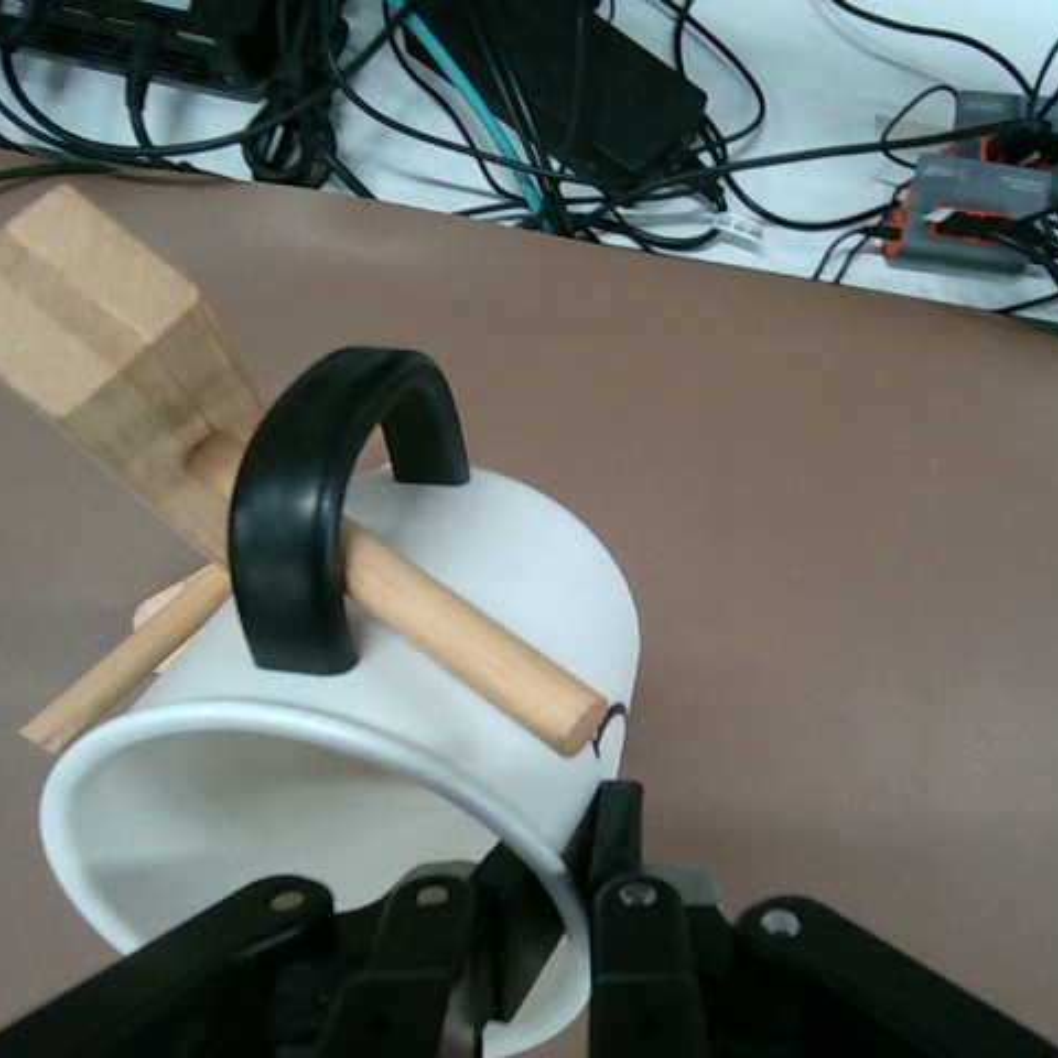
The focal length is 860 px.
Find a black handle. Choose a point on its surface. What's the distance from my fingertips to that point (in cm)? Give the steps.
Where the fingertips would meet: at (581, 861), depth ≈ 16.4 cm
Black handle: at (292, 483), depth ≈ 11.4 cm
Forward = object depth - fingertip depth = 11.4 - 16.4 = -5.0 cm
Right of the fingertips ≈ -3.5 cm
Down from the fingertips ≈ -7.0 cm
Total distance = sqrt(forward^2 + right^2 + down^2) = sqrt((-5.0)^2 + (-3.5)^2 + (-7.0)^2) = 9.3 cm
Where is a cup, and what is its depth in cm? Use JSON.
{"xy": [243, 772], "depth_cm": 18.4}
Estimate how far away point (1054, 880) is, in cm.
46.7
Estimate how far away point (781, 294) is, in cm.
53.8
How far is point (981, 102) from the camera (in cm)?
58.8
